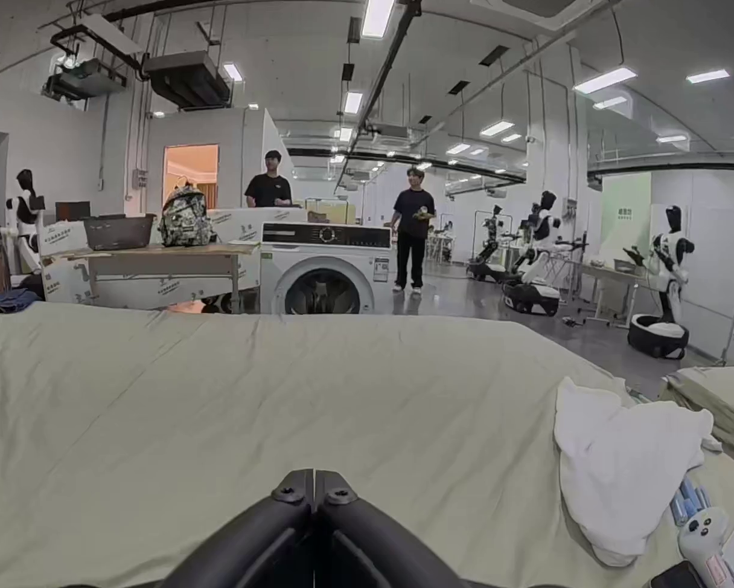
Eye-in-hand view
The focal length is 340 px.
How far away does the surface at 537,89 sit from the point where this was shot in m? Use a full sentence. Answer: Along the camera's viewing axis, the surface at 537,89 is 5.67 meters out.
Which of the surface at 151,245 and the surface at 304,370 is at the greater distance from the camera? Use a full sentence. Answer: Measured from the camera, the farther of the surface at 151,245 and the surface at 304,370 is the surface at 151,245.
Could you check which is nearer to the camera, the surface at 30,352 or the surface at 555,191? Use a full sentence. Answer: Of the surface at 30,352 and the surface at 555,191, the lower depth value goes to the surface at 30,352.
